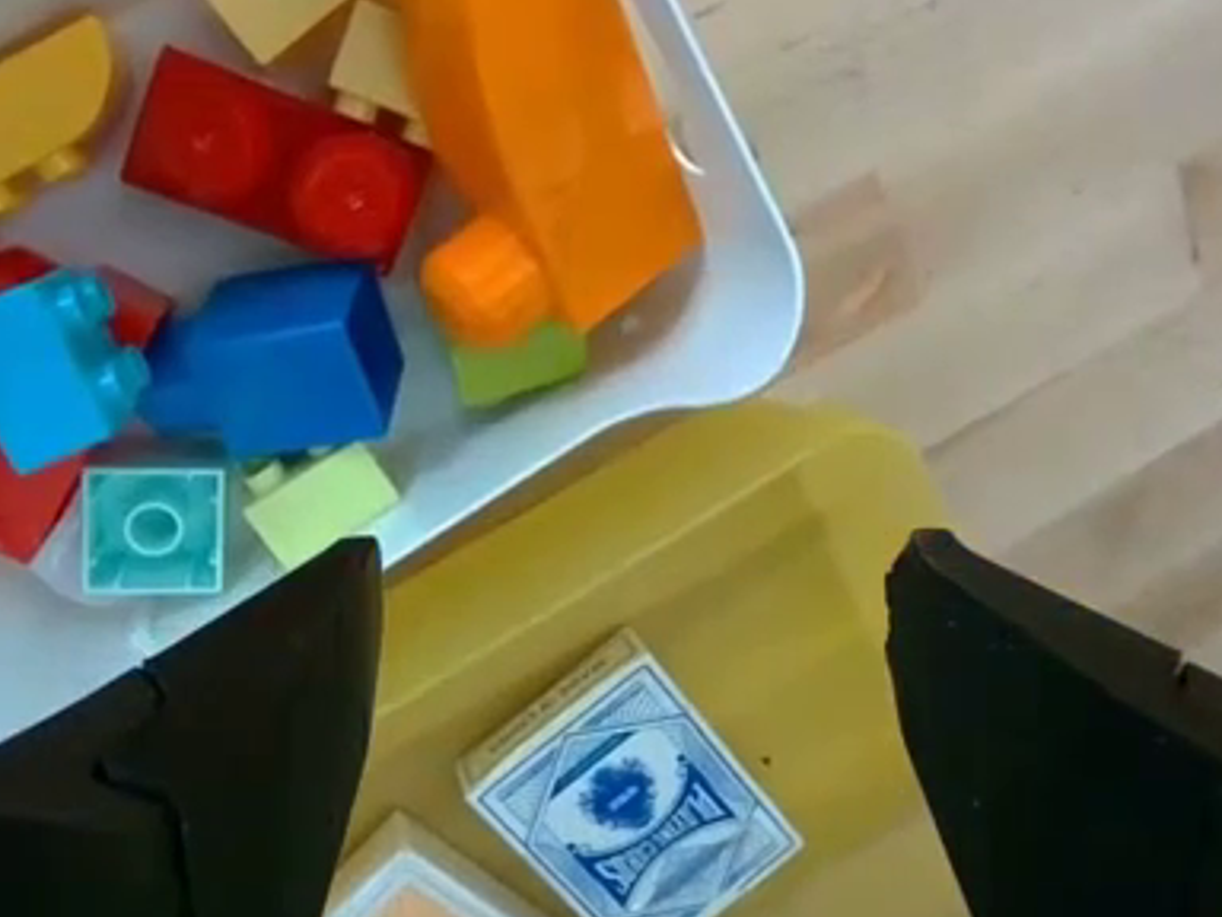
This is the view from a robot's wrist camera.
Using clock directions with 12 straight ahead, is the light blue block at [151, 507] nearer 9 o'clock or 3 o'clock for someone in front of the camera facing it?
3 o'clock

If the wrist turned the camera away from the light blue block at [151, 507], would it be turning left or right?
Right

